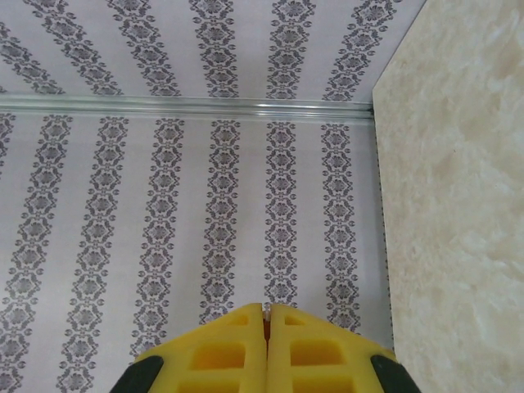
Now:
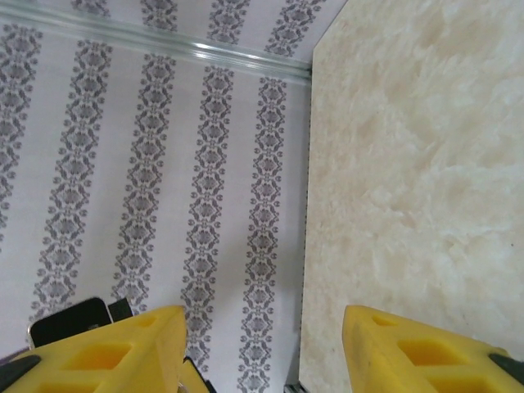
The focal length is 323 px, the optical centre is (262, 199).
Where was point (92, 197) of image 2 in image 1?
[175, 259]
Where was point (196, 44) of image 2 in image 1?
[257, 105]
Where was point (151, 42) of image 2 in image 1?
[217, 110]
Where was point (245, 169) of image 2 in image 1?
[316, 217]
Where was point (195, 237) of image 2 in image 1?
[272, 291]
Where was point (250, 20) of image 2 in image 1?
[305, 76]
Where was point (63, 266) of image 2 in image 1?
[153, 327]
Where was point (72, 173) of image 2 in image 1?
[157, 238]
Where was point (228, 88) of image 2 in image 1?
[291, 140]
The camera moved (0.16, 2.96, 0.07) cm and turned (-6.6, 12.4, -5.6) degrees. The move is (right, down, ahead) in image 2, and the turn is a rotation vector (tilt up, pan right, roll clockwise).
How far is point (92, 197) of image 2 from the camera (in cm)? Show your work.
Same point in image 1: (175, 259)
Lens distortion: small
With the camera's turn undone = (175, 259) rotated by (6.6, -12.4, 5.6) degrees = (92, 212)
Shift in y = 212 - 197 = 15 px
Pixels from centre = 212 - 199 = 13 px
Depth = (focal length * move down - pixels from centre * move ahead) / shift = (323 * 2.96 - 13 * 0.07) / 15 = (956.08 - 0.91) / 15 = 955.17 / 15 = 63.7 cm
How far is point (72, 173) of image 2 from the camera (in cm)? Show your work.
Same point in image 1: (157, 238)
Lens distortion: small
With the camera's turn undone = (157, 238) rotated by (6.6, -12.4, 5.6) degrees = (71, 188)
Shift in y = 188 - 173 = 15 px
Pixels from centre = 188 - 199 = -11 px
Depth = (focal length * move down - pixels from centre * move ahead) / shift = (323 * 2.96 - (-11) * 0.07) / 15 = (956.08 - (-0.77)) / 15 = 956.85 / 15 = 63.8 cm
